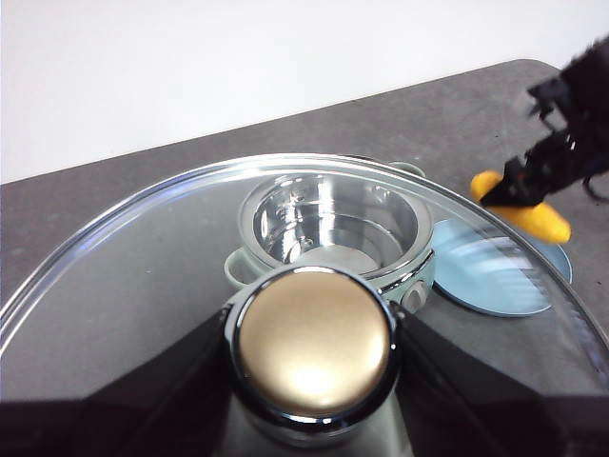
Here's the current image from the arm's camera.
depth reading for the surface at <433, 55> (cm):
106.2
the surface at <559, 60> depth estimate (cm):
123.7
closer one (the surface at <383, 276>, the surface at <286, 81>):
surface at <383, 276>
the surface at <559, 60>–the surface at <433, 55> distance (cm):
44.7
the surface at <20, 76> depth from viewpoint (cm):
73.1
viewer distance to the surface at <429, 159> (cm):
83.0
